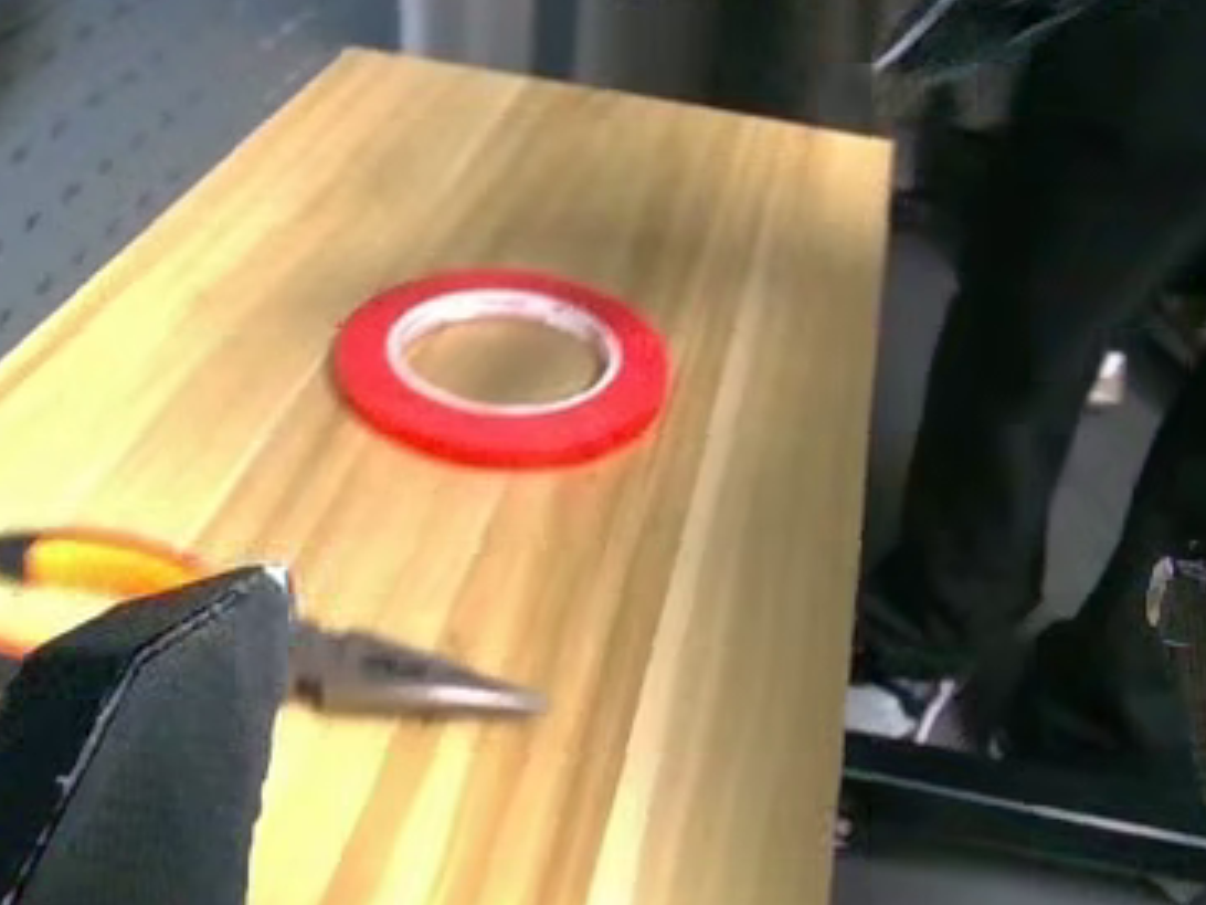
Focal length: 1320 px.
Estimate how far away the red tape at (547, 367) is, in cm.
45.5
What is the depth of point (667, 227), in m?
0.567
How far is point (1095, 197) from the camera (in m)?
0.870
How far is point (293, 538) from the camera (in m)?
0.382
